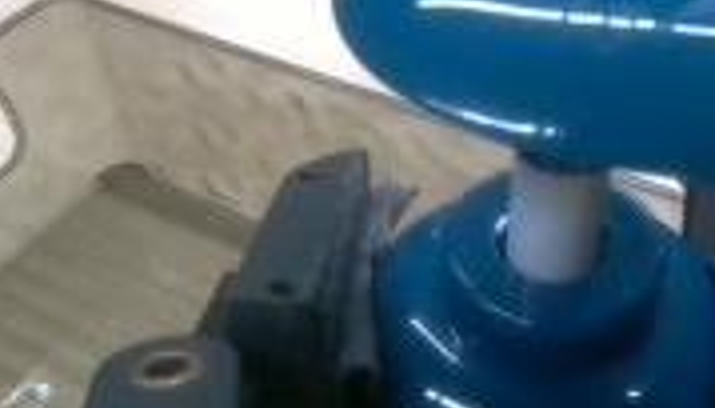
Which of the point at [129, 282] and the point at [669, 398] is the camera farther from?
The point at [129, 282].

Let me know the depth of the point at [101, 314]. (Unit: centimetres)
29.3 centimeters.

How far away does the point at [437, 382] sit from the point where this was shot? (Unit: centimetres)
7.6 centimeters.

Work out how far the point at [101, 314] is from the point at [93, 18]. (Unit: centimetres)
9.6 centimeters.

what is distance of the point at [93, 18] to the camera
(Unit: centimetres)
28.8 centimeters.

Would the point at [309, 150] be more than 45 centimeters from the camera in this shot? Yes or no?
No.

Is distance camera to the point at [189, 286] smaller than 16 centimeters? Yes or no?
No.

